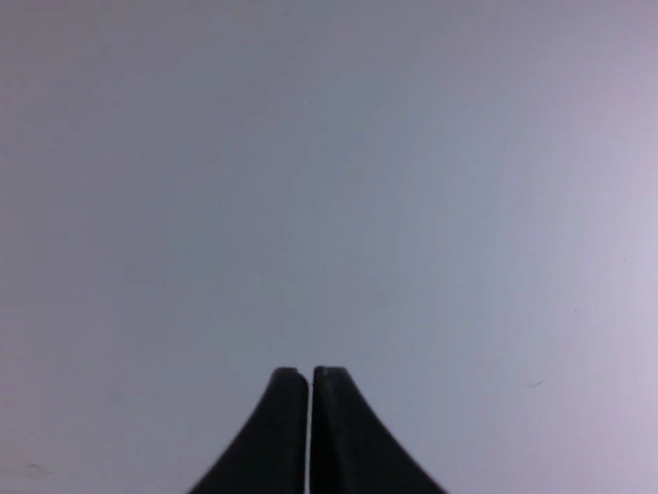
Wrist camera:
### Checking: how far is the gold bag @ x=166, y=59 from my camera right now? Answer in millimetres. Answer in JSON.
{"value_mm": null}

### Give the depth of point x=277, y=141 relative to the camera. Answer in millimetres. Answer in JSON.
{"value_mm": 581}

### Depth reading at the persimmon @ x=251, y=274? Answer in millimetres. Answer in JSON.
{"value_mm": null}

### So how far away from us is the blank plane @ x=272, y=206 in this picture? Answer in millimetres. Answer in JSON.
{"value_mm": 585}

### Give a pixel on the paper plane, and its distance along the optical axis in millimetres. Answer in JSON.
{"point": null, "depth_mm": null}

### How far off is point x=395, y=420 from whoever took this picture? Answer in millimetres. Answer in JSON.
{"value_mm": 601}

